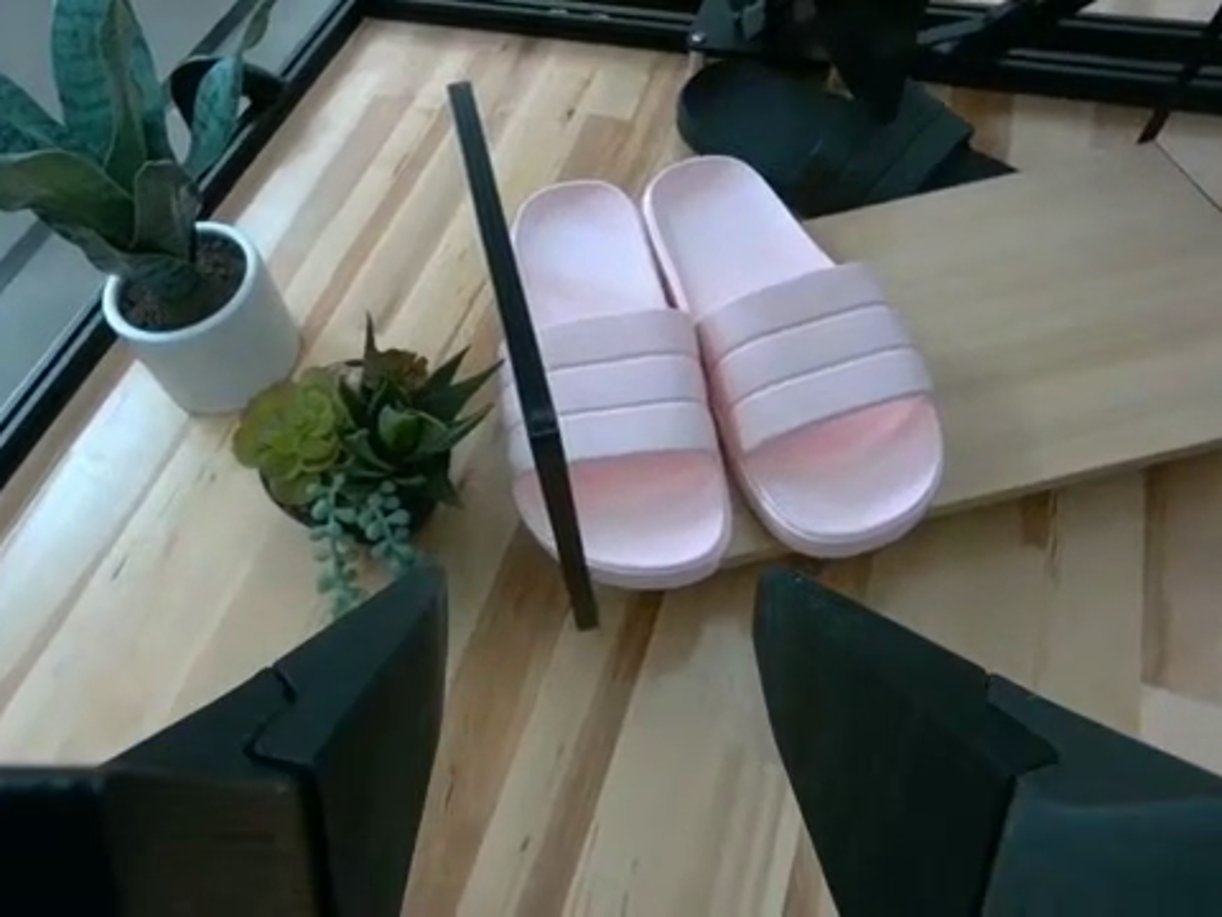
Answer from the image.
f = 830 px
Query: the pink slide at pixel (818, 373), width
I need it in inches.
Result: 3.6
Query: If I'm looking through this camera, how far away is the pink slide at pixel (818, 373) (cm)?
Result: 37.3
